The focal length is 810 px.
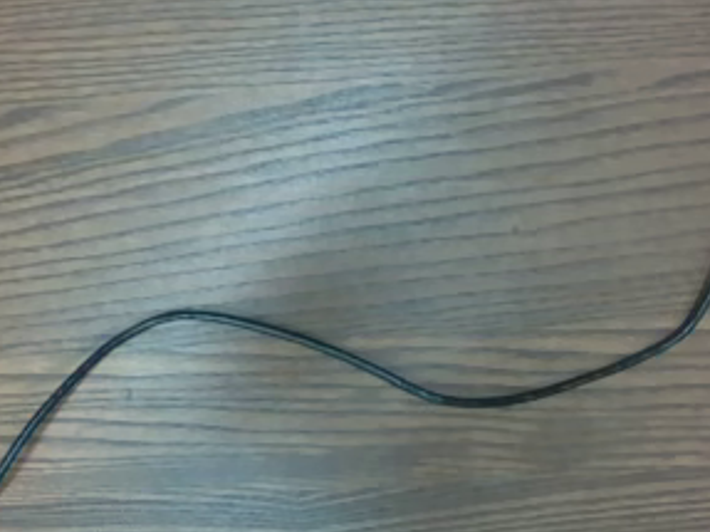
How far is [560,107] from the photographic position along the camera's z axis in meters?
0.388

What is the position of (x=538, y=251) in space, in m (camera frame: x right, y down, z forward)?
(0.086, -0.007, 0.387)

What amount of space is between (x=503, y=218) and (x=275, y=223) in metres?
0.107

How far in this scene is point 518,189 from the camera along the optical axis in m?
0.387

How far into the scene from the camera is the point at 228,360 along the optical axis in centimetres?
37.9

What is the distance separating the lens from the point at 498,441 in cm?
38.7

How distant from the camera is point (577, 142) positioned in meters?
0.388

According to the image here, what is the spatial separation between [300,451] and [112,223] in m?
0.141

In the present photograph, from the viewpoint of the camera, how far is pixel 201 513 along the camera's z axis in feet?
1.244

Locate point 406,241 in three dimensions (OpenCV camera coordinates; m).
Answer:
(0.024, -0.011, 0.384)

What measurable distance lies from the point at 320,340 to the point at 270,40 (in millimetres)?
143

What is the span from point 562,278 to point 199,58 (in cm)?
20.1

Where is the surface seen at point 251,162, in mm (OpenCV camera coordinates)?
(-50, -49, 379)

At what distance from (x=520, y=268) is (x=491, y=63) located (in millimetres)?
97

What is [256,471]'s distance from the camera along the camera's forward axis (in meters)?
0.380

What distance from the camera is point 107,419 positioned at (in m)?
0.376

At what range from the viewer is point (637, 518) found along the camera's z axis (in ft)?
1.284

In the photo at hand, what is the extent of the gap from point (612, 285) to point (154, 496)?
241mm
